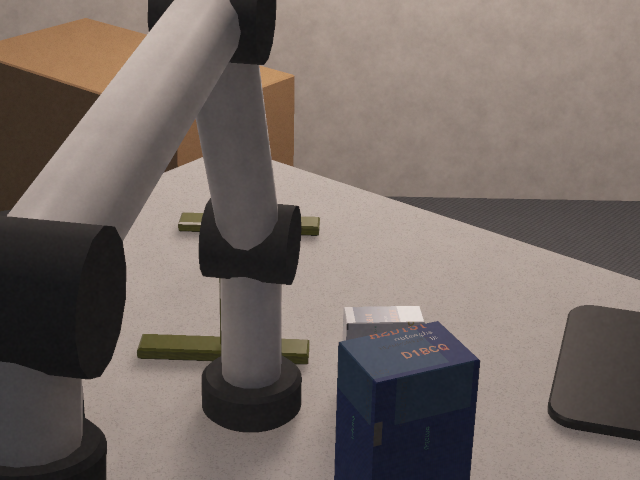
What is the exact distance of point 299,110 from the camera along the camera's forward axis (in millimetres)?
3751

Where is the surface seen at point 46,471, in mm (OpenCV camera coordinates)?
(-117, 99, 537)

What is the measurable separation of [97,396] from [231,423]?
134mm

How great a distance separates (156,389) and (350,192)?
1.606 feet

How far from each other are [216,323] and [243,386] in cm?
18.0

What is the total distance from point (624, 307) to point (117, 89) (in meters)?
0.762

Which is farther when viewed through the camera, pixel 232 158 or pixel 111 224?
pixel 232 158

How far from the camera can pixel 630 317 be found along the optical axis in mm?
1246

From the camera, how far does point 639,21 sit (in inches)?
143.05

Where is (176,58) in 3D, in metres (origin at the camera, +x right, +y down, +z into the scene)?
(-0.081, -0.103, 0.712)

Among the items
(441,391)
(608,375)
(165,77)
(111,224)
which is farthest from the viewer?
(608,375)

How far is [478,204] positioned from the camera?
3831 millimetres

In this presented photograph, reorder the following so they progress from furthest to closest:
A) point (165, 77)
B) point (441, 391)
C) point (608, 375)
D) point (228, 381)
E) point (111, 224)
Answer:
point (608, 375) → point (228, 381) → point (441, 391) → point (165, 77) → point (111, 224)

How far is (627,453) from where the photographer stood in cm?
105.4

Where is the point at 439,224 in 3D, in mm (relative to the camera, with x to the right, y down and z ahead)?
(139, -18, 1459)

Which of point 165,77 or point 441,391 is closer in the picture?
point 165,77

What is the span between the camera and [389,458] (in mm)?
891

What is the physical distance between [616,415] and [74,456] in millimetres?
652

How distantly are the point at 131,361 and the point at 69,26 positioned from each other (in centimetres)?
237.0

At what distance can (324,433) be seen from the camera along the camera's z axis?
42.16 inches

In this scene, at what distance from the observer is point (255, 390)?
3.495 ft

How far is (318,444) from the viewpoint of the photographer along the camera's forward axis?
1056 mm
